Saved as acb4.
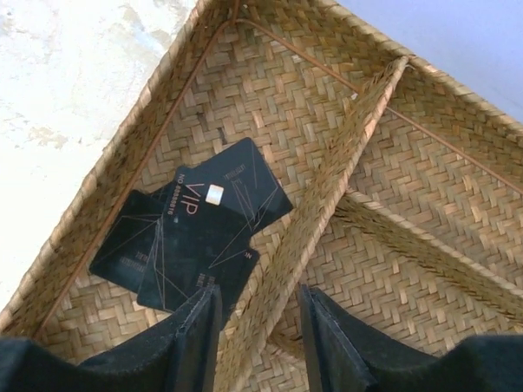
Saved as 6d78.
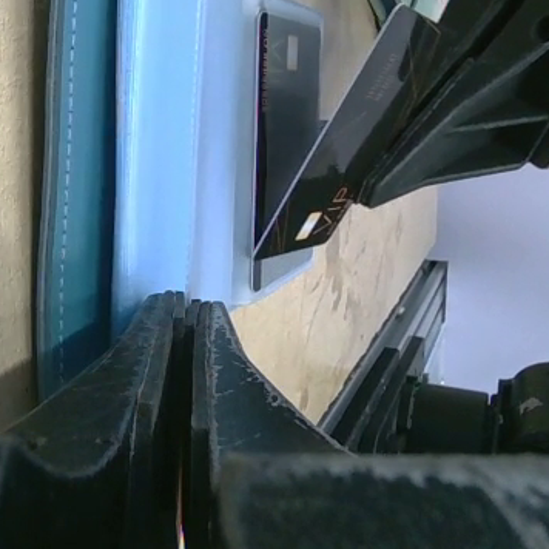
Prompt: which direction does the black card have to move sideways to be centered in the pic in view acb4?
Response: Right

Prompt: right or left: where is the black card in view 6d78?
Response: Right

